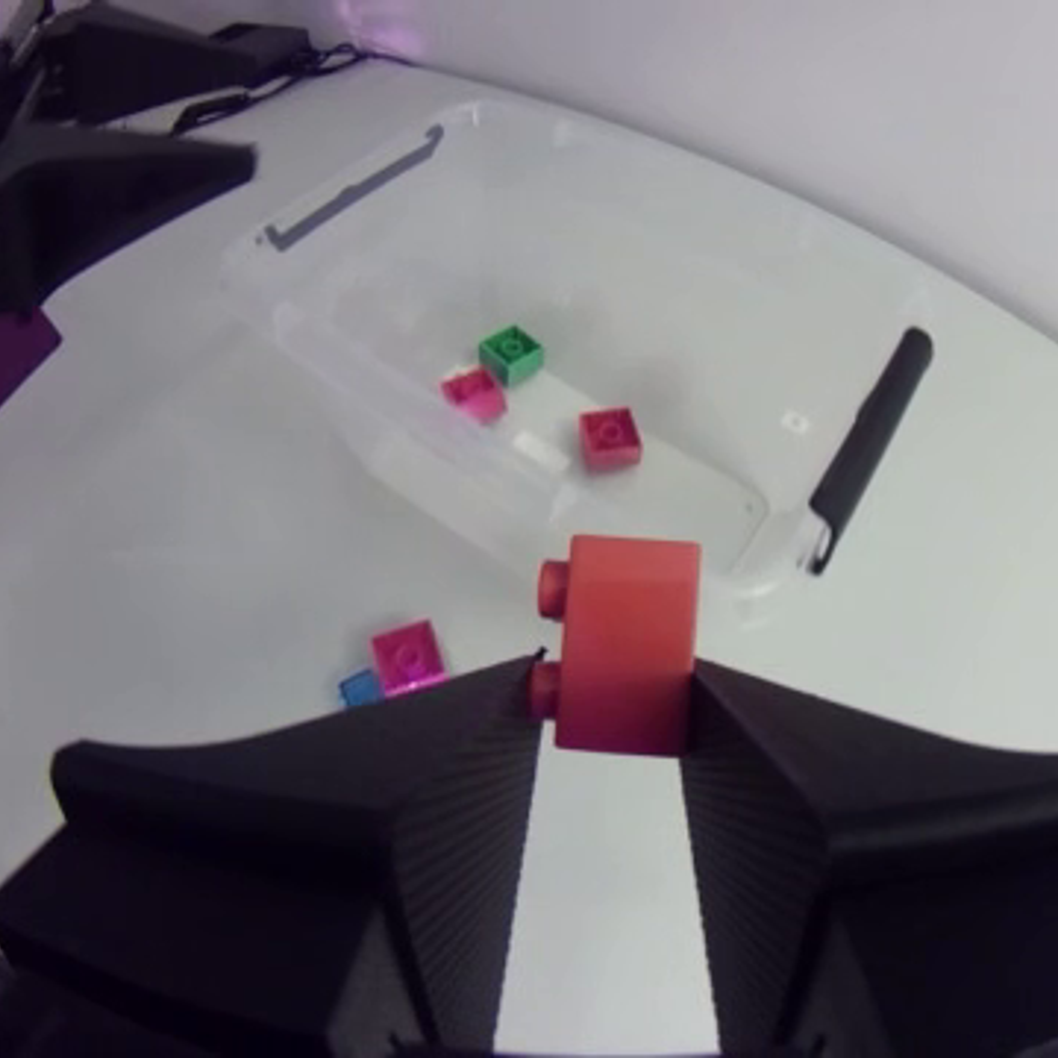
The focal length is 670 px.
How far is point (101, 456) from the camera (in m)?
0.399
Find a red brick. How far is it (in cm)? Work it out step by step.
Location: (636, 630)
Edge pixels: (604, 753), (621, 540)
Size in pixels = sqrt((621 - 604)^2 + (753 - 540)^2) = 214 px
Actual size: about 3.4 cm
Depth = focal length * actual size / size in pixels = 670 * 3.4 / 214 = 10.6 cm
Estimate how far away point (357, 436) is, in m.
0.380
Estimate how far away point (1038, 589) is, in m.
0.385
